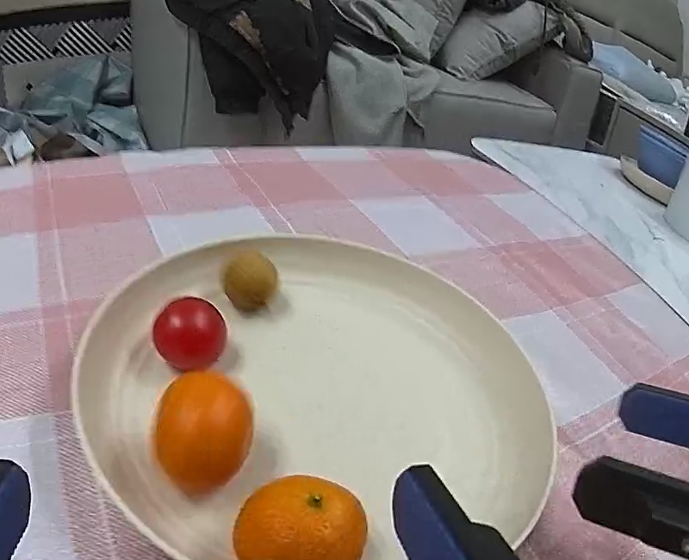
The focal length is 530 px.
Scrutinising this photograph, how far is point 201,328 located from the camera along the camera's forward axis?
207mm

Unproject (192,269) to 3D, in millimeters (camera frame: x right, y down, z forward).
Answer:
(-73, -6, 249)

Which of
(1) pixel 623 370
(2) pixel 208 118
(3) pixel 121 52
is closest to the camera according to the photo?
(1) pixel 623 370

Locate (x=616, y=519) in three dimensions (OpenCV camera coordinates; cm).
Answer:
(8.2, 6.4, 12.6)

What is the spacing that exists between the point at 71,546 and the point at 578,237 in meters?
0.45

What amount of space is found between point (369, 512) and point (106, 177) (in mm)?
302

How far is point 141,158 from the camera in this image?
0.39m

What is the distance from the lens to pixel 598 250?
0.44 m

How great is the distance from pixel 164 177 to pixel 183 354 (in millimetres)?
209

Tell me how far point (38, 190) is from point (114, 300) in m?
0.18

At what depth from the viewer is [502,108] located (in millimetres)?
1370

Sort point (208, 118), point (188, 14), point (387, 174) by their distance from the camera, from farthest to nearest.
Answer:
point (208, 118), point (188, 14), point (387, 174)

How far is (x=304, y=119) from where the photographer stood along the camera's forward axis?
3.584 feet

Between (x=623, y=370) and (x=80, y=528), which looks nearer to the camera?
(x=80, y=528)

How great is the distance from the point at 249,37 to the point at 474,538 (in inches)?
37.27

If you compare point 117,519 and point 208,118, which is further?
point 208,118

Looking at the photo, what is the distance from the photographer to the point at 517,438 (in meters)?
0.22

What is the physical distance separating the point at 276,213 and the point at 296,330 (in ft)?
0.42

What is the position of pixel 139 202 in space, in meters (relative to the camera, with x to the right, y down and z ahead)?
(-0.136, -0.055, 0.337)

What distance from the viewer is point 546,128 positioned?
150.4cm

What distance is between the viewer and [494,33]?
4.703ft

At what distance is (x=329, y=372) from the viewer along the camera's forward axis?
23.7 cm

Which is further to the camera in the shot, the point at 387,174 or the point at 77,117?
the point at 77,117
